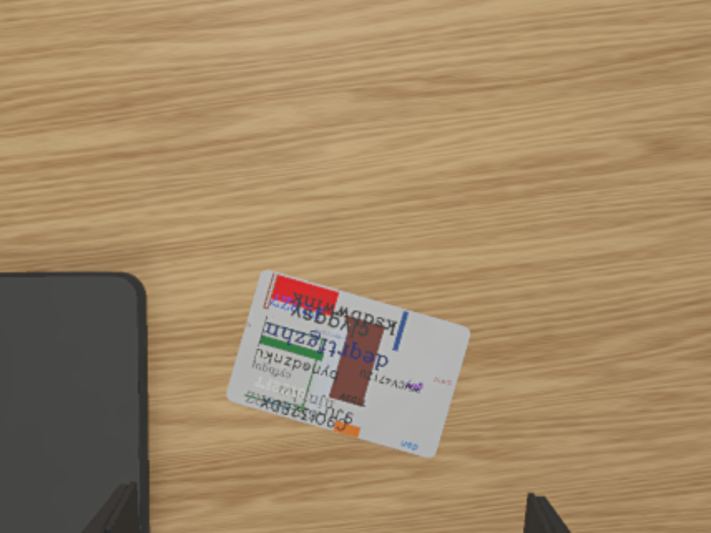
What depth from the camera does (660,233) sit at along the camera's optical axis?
0.27 m

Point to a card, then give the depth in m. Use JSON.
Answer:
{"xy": [348, 364], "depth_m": 0.257}

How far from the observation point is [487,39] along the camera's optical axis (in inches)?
10.36

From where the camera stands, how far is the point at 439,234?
261 millimetres

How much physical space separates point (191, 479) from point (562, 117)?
20.5 cm

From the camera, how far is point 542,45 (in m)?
0.26

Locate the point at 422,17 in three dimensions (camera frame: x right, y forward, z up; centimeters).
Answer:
(2.6, 26.2, 9.7)

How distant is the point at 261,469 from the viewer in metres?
0.26

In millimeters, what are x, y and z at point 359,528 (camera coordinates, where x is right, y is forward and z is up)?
(1, 257, -104)

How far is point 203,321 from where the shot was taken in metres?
0.26

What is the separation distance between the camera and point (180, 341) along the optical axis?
255 millimetres

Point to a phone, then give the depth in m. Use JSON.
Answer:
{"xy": [45, 447], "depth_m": 0.243}

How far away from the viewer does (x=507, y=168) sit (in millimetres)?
262
